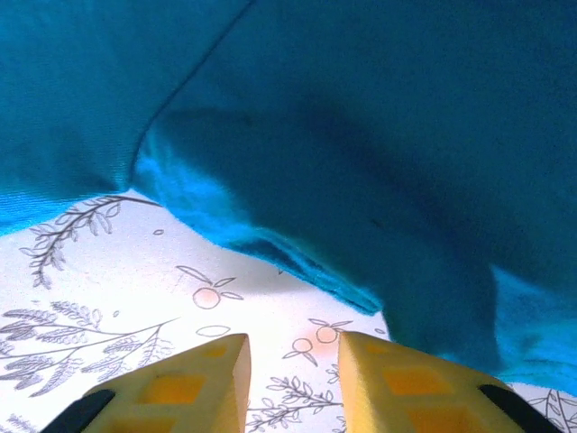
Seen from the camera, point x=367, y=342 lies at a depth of 8.2 cm.
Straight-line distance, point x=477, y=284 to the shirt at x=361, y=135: 5.2 cm.
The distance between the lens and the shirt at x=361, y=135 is 8.9 cm.
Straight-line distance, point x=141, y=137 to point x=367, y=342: 7.6 cm.
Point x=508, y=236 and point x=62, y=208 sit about 12.2 cm from each other.
